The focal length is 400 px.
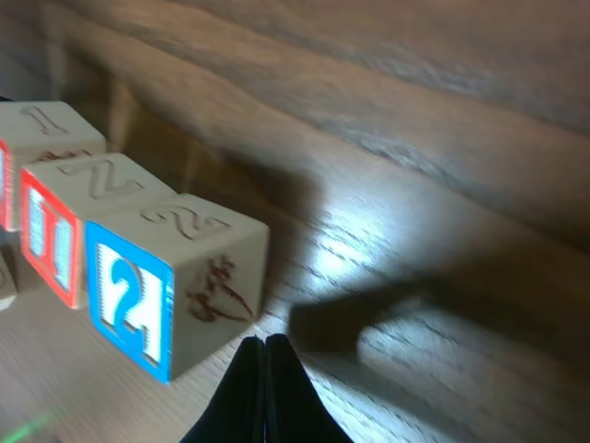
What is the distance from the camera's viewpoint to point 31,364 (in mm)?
220

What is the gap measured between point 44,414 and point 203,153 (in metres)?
0.221

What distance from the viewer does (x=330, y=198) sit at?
0.277 feet

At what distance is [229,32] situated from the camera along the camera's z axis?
8.9 centimetres

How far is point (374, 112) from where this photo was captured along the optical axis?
0.075 meters

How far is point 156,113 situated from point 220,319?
0.197 feet

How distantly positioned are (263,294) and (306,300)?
13 mm

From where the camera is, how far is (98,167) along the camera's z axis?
10.8cm

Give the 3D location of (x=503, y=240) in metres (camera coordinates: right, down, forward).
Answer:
(0.034, 0.003, 0.068)

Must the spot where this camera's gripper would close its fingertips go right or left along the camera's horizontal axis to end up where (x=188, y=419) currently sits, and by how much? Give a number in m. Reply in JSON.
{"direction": "left", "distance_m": 0.028}

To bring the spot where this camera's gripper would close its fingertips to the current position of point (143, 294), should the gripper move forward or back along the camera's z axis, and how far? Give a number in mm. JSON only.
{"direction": "back", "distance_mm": 17}

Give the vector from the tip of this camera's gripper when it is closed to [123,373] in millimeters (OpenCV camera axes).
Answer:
(-61, 27, 61)

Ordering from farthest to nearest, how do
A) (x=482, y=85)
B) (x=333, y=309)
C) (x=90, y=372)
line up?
(x=90, y=372)
(x=333, y=309)
(x=482, y=85)

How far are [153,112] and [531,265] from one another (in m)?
0.096

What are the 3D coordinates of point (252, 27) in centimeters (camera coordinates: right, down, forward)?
(-0.9, -4.2, 8.5)

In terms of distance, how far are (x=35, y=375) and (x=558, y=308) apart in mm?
260

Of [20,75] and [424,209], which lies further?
[20,75]

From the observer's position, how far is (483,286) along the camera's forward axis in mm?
72

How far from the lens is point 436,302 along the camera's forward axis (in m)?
0.077

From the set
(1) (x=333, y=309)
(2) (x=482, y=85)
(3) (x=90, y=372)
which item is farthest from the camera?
(3) (x=90, y=372)

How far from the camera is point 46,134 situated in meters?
0.112

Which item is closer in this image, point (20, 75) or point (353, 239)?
point (353, 239)

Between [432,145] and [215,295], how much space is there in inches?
2.03

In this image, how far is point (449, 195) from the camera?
0.071 m

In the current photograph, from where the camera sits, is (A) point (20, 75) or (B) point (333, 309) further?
(A) point (20, 75)

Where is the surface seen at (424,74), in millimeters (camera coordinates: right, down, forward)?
(22, -25, 69)

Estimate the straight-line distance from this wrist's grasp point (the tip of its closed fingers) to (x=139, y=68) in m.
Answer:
0.086
